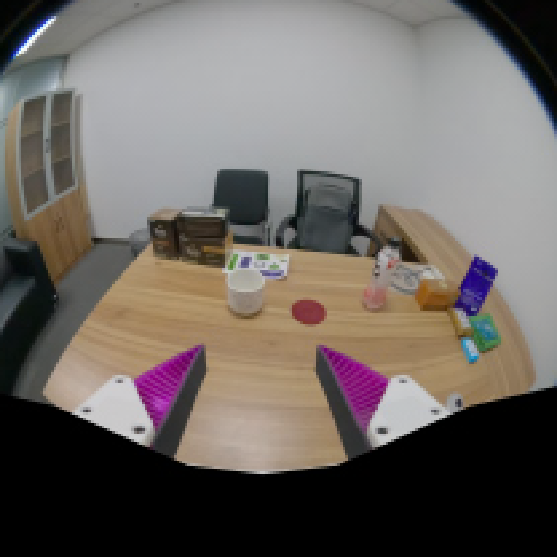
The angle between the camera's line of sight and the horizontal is 37°.
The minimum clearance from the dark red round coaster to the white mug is 84 mm.
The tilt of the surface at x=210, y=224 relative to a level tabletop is 86°.
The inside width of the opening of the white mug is 83 mm.
